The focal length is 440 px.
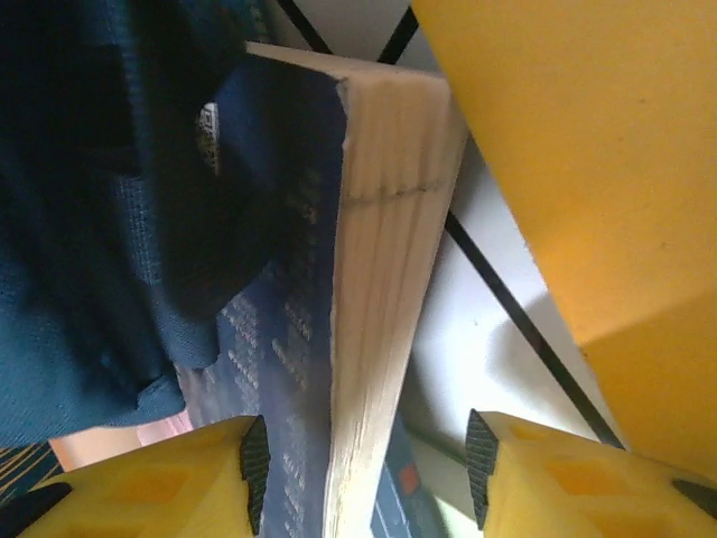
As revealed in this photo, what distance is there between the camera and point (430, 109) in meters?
0.07

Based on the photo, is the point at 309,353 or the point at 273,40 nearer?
the point at 309,353

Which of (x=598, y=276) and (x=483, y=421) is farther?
(x=483, y=421)

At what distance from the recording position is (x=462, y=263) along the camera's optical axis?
9.4cm

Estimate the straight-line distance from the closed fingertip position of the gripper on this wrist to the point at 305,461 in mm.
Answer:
18

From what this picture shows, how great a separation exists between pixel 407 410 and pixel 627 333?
3.16 inches

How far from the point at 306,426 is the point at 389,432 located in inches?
0.80

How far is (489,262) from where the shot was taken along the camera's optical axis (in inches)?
3.52

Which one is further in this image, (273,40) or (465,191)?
(273,40)

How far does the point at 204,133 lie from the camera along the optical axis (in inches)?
3.75

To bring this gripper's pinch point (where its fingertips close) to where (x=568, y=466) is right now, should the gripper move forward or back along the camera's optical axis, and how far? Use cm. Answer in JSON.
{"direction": "back", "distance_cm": 2.4}

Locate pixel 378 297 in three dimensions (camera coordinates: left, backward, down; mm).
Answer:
(-4, -78, 4)

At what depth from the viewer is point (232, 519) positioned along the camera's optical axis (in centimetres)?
7.1

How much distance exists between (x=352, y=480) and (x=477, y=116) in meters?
0.08

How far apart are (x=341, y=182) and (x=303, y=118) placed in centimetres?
1.2

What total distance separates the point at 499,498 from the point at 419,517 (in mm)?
49

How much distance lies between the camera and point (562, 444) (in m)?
0.07

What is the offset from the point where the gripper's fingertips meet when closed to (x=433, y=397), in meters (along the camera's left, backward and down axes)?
(-0.018, -0.027, -0.001)

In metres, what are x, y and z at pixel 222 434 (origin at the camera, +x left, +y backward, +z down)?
(0.025, -0.080, 0.029)

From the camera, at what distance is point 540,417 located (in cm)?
9.5

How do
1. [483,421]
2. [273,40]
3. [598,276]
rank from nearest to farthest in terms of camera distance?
[598,276] < [483,421] < [273,40]

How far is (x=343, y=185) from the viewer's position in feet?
0.20

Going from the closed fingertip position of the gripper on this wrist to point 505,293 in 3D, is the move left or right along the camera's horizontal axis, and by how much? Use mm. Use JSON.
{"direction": "right", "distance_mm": 28}

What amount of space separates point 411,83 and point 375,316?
3.9 centimetres

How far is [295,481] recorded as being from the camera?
11.0 centimetres

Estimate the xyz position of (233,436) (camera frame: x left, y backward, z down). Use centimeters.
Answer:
(2.2, -7.8, 2.9)

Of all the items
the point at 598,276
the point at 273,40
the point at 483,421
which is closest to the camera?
the point at 598,276
